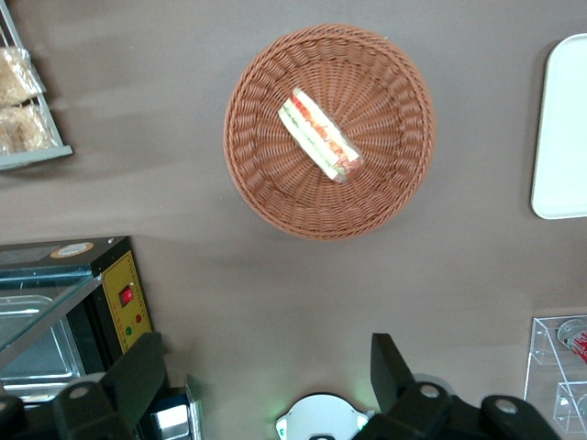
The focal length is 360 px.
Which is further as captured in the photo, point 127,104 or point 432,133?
point 127,104

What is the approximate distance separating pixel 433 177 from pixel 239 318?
420 mm

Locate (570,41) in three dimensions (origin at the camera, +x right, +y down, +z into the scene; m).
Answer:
(0.379, -0.254, 0.492)

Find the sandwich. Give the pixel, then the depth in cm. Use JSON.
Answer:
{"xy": [319, 136], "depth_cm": 45.7}

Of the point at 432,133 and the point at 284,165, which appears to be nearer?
the point at 432,133

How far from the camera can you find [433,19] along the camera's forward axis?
0.493 m

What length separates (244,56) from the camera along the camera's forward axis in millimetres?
519

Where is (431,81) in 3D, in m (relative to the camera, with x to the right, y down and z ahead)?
(0.198, -0.210, 0.517)

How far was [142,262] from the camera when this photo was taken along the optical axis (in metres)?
0.634

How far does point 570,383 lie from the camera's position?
26.52 inches

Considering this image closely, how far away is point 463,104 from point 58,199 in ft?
2.208

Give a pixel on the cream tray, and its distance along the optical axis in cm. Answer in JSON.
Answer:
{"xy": [564, 127], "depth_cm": 52.9}

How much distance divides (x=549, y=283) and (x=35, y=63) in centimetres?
90.6

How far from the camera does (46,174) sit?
590mm

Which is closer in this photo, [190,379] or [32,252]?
[32,252]

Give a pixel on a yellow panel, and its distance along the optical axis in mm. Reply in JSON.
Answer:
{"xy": [124, 302], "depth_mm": 580}

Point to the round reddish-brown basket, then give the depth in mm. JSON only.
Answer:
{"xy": [265, 188], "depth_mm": 557}

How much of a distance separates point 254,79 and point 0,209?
1.656ft

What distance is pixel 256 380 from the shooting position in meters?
0.708

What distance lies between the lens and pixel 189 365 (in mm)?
703

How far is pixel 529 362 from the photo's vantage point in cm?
66.5
